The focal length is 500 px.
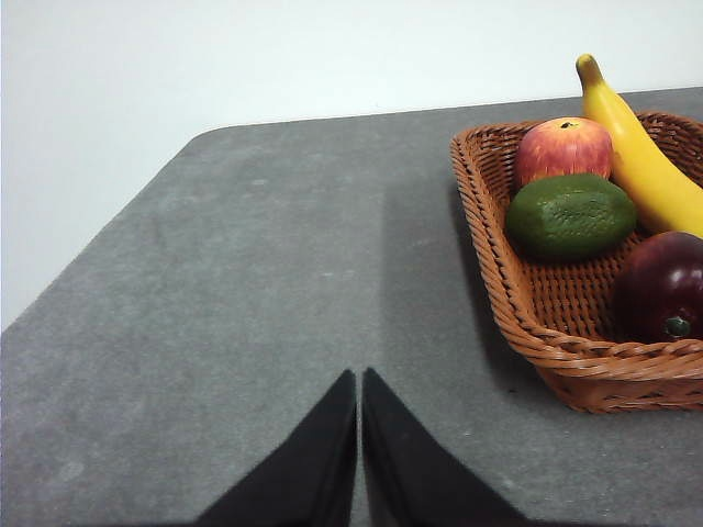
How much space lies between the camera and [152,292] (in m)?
0.374

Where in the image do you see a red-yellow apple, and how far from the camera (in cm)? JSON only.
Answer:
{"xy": [564, 147], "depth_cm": 35.3}

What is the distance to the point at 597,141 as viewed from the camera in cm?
35.3

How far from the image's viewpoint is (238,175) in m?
0.563

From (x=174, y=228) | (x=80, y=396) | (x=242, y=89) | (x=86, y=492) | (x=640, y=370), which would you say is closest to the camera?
(x=640, y=370)

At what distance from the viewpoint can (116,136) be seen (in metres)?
0.732

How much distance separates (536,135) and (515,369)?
0.617 feet

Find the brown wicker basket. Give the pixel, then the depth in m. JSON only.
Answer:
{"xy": [516, 288], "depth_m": 0.239}

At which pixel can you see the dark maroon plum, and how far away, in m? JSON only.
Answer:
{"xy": [662, 288], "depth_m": 0.235}

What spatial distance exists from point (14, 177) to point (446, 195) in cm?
68.2

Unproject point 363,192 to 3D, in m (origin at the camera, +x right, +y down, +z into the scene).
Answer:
(0.003, -0.071, 0.492)

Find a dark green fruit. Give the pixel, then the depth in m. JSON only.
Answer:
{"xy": [570, 215], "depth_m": 0.310}

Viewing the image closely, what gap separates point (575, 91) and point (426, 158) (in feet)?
0.943

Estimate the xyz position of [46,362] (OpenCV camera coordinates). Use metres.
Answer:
(-0.199, 0.063, 0.319)

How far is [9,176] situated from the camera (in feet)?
2.510

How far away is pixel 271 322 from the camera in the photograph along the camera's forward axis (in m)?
0.332

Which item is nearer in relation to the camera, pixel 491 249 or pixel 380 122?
pixel 491 249

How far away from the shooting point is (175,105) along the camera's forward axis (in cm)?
70.7

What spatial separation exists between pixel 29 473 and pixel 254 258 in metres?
0.205

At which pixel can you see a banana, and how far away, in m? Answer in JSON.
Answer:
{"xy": [640, 155], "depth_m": 0.359}

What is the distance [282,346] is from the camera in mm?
311

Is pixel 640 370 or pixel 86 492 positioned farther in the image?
pixel 86 492
